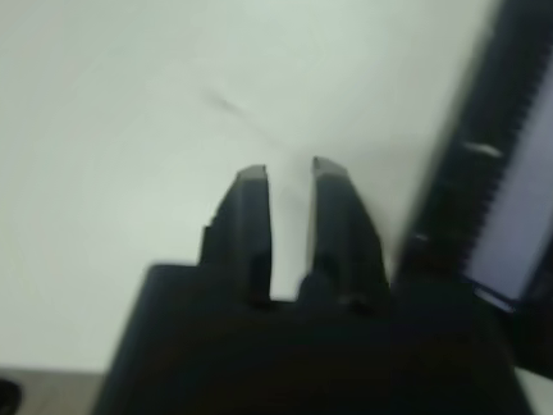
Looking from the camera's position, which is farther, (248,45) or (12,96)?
(12,96)

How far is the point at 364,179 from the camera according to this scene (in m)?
0.119

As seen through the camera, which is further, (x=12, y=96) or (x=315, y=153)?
(x=12, y=96)

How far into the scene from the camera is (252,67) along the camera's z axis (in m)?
0.128

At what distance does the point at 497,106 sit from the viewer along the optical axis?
3.99 inches

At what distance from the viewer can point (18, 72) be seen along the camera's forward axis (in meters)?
0.162

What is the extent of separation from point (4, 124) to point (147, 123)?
0.075 meters

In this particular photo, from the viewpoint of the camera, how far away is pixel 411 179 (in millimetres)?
114

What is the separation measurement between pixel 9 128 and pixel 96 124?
48 millimetres

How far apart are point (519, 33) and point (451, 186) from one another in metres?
0.043

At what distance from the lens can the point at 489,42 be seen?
0.101m

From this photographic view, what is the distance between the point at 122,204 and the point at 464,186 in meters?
0.123

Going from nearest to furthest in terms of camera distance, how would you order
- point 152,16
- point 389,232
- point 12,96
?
point 389,232 < point 152,16 < point 12,96

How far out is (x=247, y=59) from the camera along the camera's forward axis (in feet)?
0.421

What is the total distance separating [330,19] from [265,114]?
0.118 feet

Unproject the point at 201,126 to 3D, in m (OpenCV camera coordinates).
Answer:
(-0.027, -0.029, 0.136)

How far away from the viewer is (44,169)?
162 mm

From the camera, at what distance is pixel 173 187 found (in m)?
0.142

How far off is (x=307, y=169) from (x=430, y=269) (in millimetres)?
49

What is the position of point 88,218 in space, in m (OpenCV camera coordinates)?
(-0.077, 0.004, 0.157)

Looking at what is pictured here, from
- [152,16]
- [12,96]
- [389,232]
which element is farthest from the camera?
[12,96]

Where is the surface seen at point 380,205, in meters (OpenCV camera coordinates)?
(0.033, -0.001, 0.118)

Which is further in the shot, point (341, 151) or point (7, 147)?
point (7, 147)
